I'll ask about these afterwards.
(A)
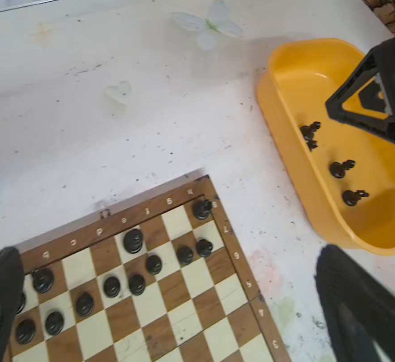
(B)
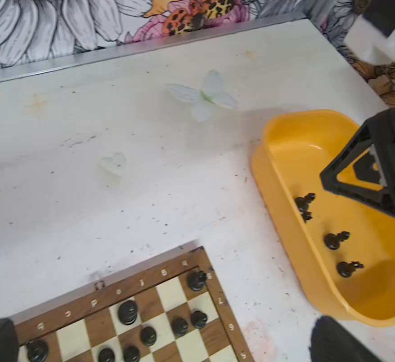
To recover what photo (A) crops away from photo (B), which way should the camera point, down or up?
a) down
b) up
b
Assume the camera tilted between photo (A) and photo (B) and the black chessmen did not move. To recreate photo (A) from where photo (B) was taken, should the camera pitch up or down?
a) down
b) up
a
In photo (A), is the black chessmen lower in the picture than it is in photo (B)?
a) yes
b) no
b
